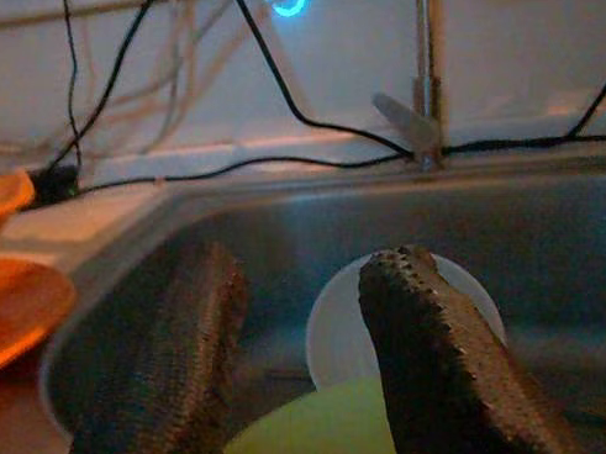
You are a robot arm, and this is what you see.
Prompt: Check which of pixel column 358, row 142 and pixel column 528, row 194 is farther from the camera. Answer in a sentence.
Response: The farther one is pixel column 358, row 142.

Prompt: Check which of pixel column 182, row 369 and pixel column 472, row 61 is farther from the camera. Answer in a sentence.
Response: The farther one is pixel column 472, row 61.

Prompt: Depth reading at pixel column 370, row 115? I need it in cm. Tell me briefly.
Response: Looks like 54.7 cm.

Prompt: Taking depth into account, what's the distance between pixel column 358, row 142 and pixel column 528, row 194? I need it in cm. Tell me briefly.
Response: Roughly 17.9 cm.

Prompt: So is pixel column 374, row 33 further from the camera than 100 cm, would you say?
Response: No

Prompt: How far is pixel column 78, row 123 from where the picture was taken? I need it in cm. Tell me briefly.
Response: Close to 56.9 cm.

